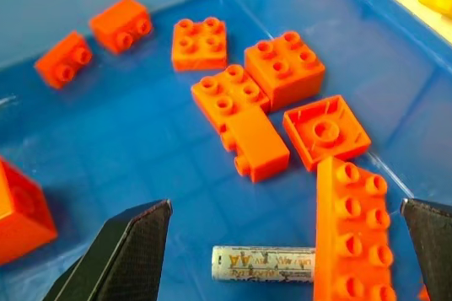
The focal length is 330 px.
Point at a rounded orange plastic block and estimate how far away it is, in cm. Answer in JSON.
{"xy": [11, 223], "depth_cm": 12.7}
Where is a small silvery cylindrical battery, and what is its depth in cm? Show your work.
Pixel: (256, 264)
Edge pixels: (211, 262), (313, 265)
Apparent size = sqrt((313 - 211)**2 + (265 - 262)**2) = 102 px
Actual size ~ 4.2 cm
Distance = focal length * actual size / apparent size = 330 * 4.2 / 102 = 13.6 cm
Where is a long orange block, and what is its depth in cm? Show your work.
Pixel: (353, 254)
Edge pixels: (316, 238), (387, 240)
Apparent size = sqrt((387 - 316)**2 + (240 - 238)**2) = 71 px
Actual size ~ 2.9 cm
Distance = focal length * actual size / apparent size = 330 * 2.9 / 71 = 13.5 cm
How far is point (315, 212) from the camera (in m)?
0.151
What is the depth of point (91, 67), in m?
0.198
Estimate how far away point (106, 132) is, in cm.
17.7
